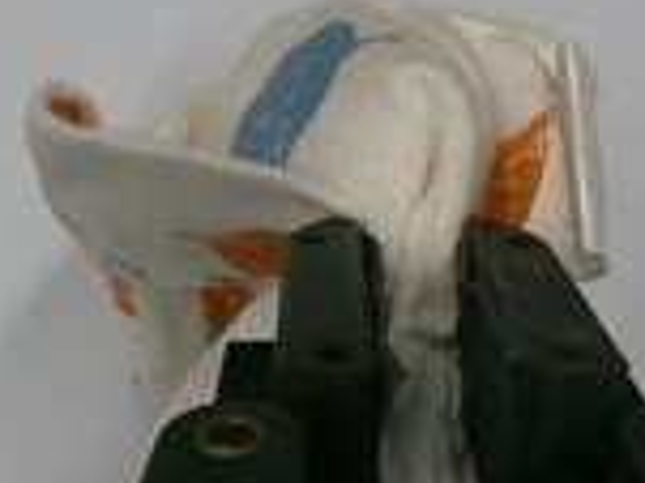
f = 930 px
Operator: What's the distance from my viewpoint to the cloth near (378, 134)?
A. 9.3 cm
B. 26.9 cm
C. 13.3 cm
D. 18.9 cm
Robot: C
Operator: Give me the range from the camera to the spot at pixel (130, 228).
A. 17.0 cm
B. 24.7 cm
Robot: A
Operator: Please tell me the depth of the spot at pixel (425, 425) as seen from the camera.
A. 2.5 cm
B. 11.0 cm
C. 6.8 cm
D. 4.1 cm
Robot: B
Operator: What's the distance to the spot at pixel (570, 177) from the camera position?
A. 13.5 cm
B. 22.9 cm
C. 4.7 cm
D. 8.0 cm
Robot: A
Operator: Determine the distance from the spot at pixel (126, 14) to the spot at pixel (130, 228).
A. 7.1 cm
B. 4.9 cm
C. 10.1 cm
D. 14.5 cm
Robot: D
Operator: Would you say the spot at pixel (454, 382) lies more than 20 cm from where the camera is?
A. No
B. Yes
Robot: A
